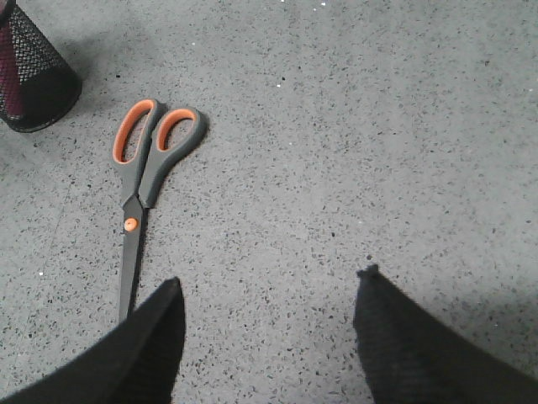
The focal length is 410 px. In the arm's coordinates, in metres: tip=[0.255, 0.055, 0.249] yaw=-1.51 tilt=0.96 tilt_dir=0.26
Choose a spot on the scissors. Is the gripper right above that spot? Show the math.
Scissors: pixel (139, 186)
Spot straight below the gripper: (342, 379)
Error right in the picture ≈ -0.139 m
Error up in the picture ≈ 0.146 m
Picture right, in the arm's axes = (cos(yaw), sin(yaw)) = (cos(-1.51), sin(-1.51)) = (0.061, -0.998)
Picture up, in the arm's axes = (-sin(yaw), cos(yaw)) = (0.998, 0.061)
Move = error right * picture right + error up * picture up = -0.139 * (0.061, -0.998) + 0.146 * (0.998, 0.061) = (0.137, 0.148) m
Goal = tip + move = (0.255, 0.055) + (0.137, 0.148) = (0.392, 0.203) m
Distance to move = sqrt(0.137^2 + 0.148^2) = 0.202 m
Lined up (within 0.02 m)? 0.202 >= 0.02, so no
